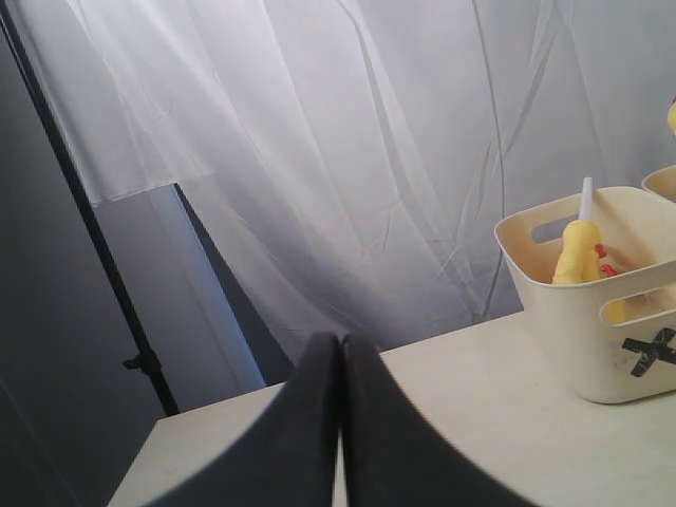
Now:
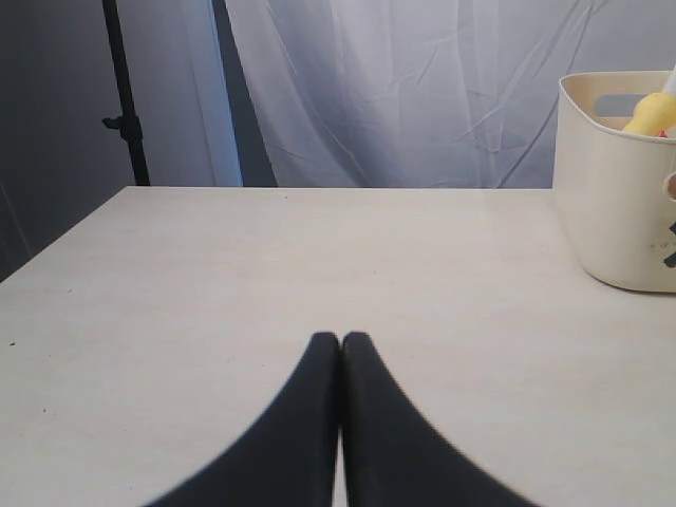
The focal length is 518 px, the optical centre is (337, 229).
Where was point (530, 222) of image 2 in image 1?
[517, 352]
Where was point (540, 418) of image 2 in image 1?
out of view
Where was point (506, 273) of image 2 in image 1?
[510, 415]
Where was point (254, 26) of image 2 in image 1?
[233, 239]
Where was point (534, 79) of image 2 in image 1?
[478, 217]
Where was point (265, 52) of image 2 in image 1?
[249, 255]
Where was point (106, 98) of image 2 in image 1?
[119, 332]
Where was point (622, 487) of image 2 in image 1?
out of view
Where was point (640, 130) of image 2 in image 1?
[570, 262]
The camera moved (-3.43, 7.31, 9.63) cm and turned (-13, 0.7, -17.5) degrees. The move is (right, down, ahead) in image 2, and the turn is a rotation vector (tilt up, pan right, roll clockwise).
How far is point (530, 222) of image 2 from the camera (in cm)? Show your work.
In image 1: (517, 352)
Lens distortion: small
Without the rotation = (517, 352) rotated by (13, -0.7, 17.5) degrees = (477, 279)
Disparity in y = 279 − 222 = 57 px
Pixels from centre = 279 − 229 = 50 px
Depth = (focal length × move down − pixels from centre × move ahead) / disparity = (518 × 7.31 − 50 × 9.63) / 57 = (3786.58 − 481.5) / 57 = 3305.08 / 57 = 58.0 cm
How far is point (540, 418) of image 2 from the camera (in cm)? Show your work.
In image 1: out of view, so can't triangulate
Depth ≈ 34.9 cm
